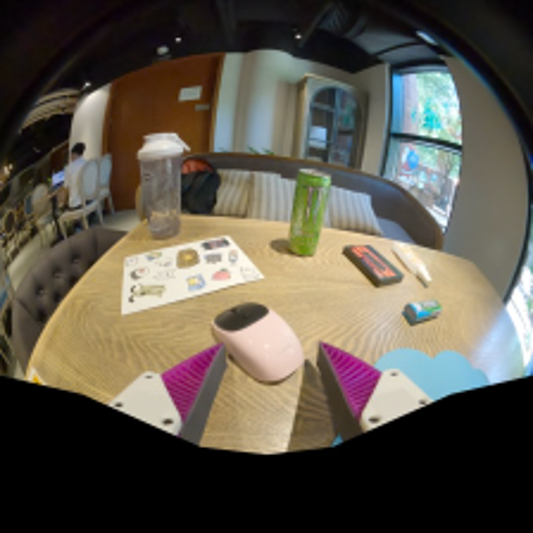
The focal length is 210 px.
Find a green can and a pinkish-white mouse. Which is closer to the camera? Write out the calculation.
Green can: pixel (312, 196), depth ≈ 31.9 cm
Pinkish-white mouse: pixel (260, 341), depth ≈ 18.6 cm
Comparison: 18.6 < 31.9
Answer: pinkish-white mouse
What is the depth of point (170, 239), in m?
0.397
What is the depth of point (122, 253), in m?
0.342
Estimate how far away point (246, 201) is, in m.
1.129
